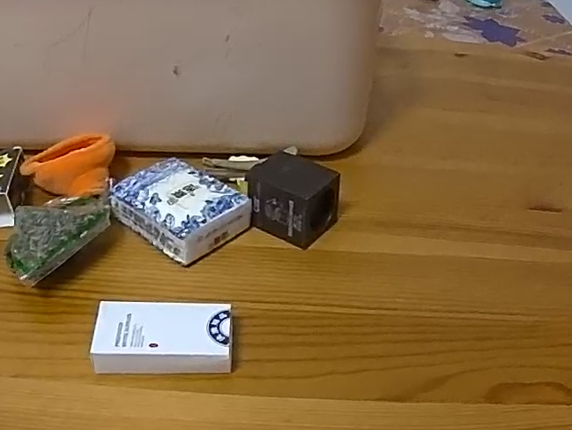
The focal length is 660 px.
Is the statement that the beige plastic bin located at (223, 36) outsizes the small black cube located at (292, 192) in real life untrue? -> no
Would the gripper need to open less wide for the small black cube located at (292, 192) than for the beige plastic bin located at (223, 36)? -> yes
